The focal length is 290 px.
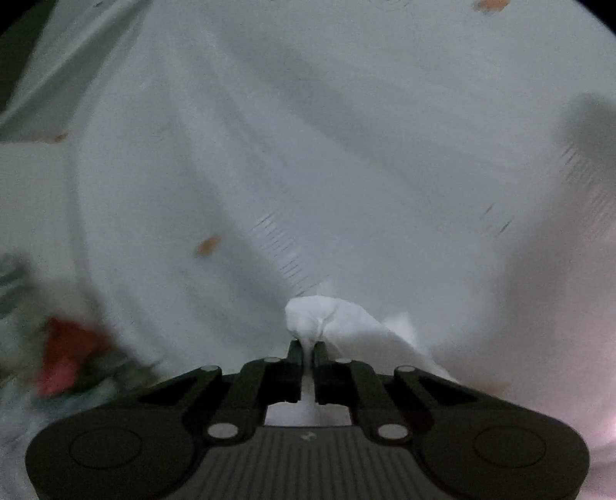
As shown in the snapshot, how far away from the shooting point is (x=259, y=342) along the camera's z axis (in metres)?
0.477

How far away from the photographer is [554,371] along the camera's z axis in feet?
1.016

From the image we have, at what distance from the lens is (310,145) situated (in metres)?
0.374

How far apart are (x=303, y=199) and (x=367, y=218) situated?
3.66 inches

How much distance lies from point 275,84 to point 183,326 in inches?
18.16

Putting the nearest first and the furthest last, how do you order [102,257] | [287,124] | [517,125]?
[517,125] → [287,124] → [102,257]

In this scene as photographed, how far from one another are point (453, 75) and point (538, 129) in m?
0.137

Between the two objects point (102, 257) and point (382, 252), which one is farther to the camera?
point (102, 257)

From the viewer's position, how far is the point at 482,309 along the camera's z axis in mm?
341

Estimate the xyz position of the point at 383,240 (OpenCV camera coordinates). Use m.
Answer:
(0.096, -0.062, 0.371)

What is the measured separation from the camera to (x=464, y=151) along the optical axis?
30.6cm

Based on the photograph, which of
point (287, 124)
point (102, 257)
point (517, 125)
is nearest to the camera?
point (517, 125)

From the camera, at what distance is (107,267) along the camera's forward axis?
55.6 cm

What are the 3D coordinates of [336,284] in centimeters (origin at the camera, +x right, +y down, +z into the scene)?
(3.7, -0.4, 40.7)

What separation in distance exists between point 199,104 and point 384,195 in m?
0.354

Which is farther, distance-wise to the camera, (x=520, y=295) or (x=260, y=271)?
(x=260, y=271)

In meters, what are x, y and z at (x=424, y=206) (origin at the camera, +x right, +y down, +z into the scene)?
(0.145, -0.104, 0.343)

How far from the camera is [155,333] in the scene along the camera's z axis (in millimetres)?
555

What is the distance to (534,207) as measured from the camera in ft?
0.939

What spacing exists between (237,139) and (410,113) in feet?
0.855

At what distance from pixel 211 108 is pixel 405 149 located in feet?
1.056

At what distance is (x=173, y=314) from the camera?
528 mm
